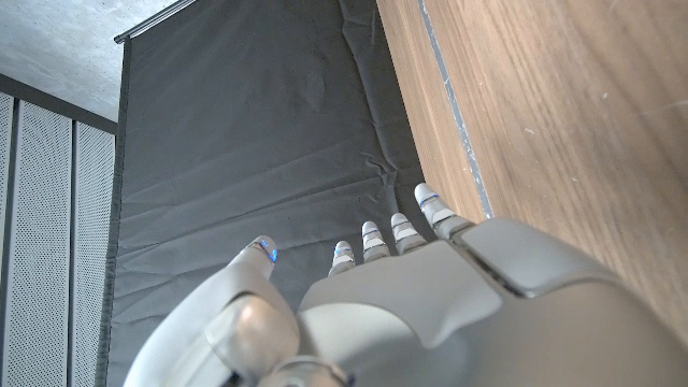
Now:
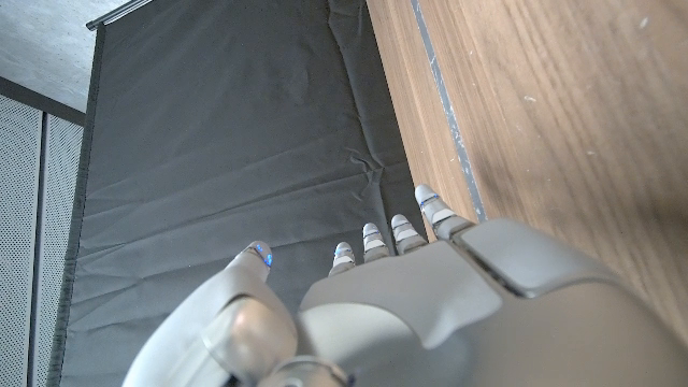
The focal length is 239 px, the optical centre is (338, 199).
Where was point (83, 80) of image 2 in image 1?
[108, 88]
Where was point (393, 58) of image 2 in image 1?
[407, 69]
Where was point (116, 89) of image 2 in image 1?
[144, 100]
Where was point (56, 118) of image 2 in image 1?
[86, 126]
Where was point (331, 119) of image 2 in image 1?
[347, 125]
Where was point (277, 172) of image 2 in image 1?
[297, 176]
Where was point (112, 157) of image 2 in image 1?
[143, 163]
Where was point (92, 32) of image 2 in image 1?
[119, 45]
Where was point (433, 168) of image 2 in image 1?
[446, 174]
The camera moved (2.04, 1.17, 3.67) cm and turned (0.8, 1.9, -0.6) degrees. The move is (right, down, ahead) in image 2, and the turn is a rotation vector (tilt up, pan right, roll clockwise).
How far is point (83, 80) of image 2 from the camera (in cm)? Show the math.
In image 1: (108, 88)
Lens distortion: small, but non-square pixels can throw off triangulation
Depth ≈ 107.5 cm
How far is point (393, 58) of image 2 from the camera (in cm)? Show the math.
In image 1: (407, 69)
Lens distortion: small, but non-square pixels can throw off triangulation
Depth ≈ 42.8 cm
